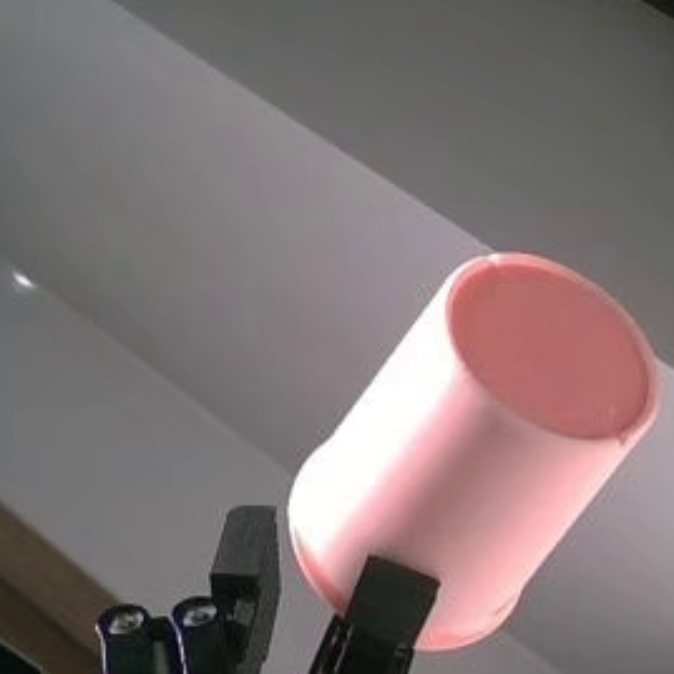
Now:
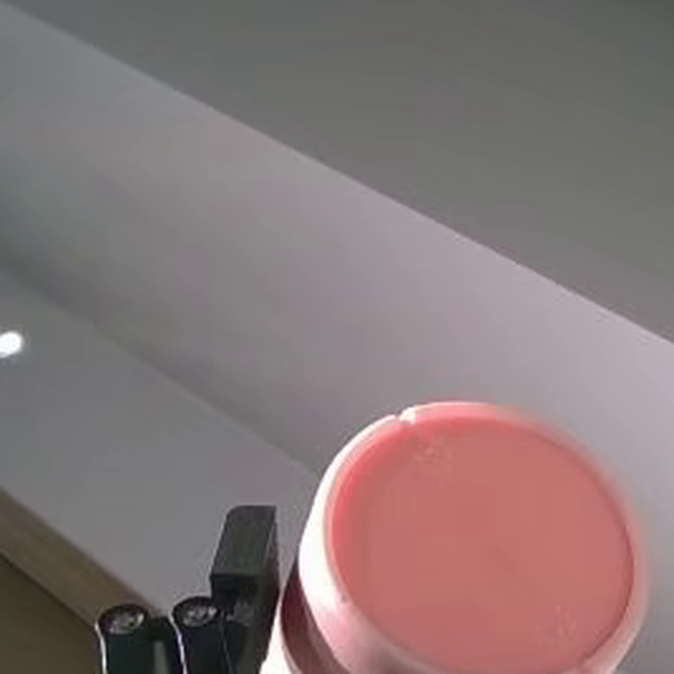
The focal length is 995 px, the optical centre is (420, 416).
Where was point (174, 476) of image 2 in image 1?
[56, 396]
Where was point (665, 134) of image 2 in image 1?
[577, 117]
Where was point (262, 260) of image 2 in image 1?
[181, 188]
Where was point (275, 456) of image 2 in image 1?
[160, 386]
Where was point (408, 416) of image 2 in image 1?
[483, 262]
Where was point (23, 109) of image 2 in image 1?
out of view
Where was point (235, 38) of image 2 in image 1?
out of view
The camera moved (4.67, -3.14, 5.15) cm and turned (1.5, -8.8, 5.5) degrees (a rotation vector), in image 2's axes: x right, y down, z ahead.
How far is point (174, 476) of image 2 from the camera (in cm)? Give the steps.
Same point in image 1: (56, 396)
Lens distortion: small
Corrected for the turn = (56, 396) rotated by (-1.5, 8.8, -5.5) degrees = (222, 449)
Parallax in x = 222 - 174 = 48 px
Pixels from centre = 222 - 420 = -198 px
Depth = (focal length * move right - pixels from centre * move ahead) / parallax = (995 * 4.67 - (-198) * 5.15) / 48 = (4646.65 - (-1019.7)) / 48 = 5666.35 / 48 = 118.0 cm
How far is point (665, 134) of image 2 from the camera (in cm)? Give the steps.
Same point in image 1: (577, 117)
Lens distortion: small
Corrected for the turn = (577, 117) rotated by (-1.5, 8.8, -5.5) degrees = (707, 114)
Parallax in x = 707 - 665 = 42 px
Pixels from centre = 707 - 420 = 287 px
Depth = (focal length * move right - pixels from centre * move ahead) / parallax = (995 * 4.67 - 287 * 5.15) / 42 = (4646.65 - 1478.05) / 42 = 3168.6 / 42 = 75.4 cm
